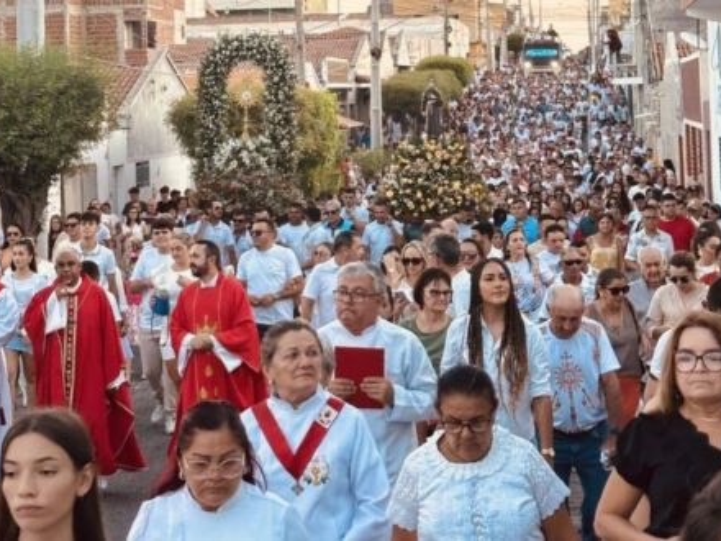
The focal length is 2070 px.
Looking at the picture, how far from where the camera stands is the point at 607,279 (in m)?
11.7

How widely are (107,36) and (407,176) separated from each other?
1500 inches

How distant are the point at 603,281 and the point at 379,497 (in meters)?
4.48

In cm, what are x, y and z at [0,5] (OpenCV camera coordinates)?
(-1044, -768, 6007)

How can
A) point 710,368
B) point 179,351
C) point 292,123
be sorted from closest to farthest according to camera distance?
1. point 710,368
2. point 179,351
3. point 292,123

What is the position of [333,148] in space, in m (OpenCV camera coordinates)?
(-0.62, -2.80, 47.44)

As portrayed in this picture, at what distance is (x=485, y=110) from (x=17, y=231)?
59902 mm

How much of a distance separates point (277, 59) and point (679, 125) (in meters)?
8.90

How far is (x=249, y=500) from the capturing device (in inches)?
234

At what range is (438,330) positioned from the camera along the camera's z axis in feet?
35.7

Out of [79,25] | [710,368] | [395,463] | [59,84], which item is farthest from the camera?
[79,25]

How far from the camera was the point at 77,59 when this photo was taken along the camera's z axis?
2882 cm

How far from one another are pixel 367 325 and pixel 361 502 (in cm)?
189

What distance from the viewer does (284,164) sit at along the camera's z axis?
4347 centimetres

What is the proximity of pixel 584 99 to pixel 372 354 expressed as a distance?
2744 inches

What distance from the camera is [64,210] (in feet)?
129

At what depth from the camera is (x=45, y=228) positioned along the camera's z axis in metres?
30.6

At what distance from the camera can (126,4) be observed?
61381 millimetres

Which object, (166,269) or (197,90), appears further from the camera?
(197,90)

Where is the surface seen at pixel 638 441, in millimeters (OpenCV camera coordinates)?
(843, 520, 6277)

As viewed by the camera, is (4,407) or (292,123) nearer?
(4,407)

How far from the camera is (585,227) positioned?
2340 cm

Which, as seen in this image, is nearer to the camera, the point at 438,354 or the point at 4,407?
the point at 438,354
